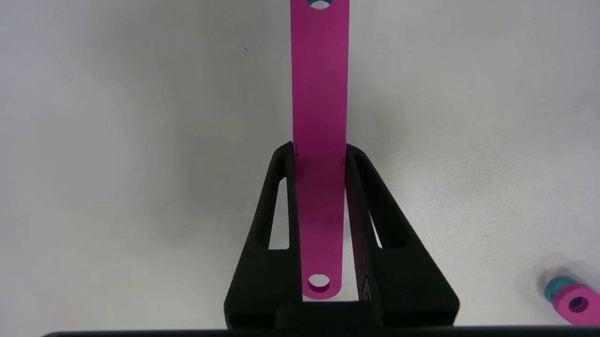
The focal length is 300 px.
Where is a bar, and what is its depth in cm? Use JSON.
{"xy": [319, 94], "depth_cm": 11.1}
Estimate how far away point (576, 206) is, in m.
0.151
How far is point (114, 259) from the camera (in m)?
0.168
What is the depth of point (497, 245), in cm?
15.7
